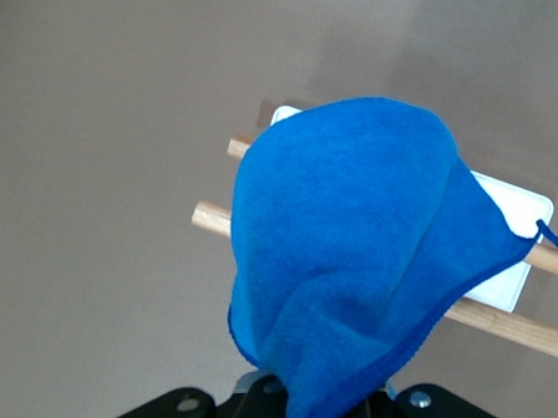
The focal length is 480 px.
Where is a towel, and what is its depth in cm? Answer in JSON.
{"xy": [364, 228], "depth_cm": 16.3}
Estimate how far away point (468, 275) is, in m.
0.171
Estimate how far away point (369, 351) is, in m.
0.129
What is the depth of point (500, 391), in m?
0.410
